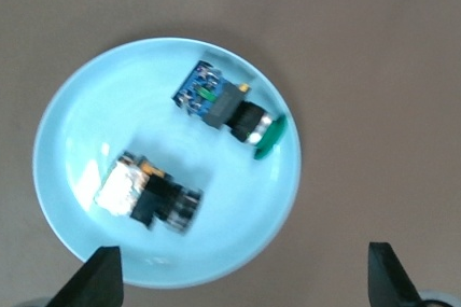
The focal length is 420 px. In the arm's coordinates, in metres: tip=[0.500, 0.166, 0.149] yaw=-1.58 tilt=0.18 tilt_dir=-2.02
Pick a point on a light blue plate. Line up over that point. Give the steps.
Light blue plate: at (113, 107)
Going straight down, the gripper lands at: (227, 144)
Offset right in the picture ≈ -0.080 m
Offset up in the picture ≈ 0.032 m
Picture right, in the arm's axes = (cos(yaw), sin(yaw)) = (cos(-1.58), sin(-1.58)) = (-0.009, -1.000)
Picture up, in the arm's axes = (-sin(yaw), cos(yaw)) = (1.000, -0.009)
Move = offset right × picture right + offset up × picture up = -0.080 × (-0.009, -1.000) + 0.032 × (1.000, -0.009) = (0.033, 0.080) m
Target = tip + move = (0.500, 0.166) + (0.033, 0.080) = (0.533, 0.246) m
Distance to move = √(0.033² + 0.080²) = 0.087 m
Lined up before the move (within 0.02 m)? 0.087 ≥ 0.02, so no
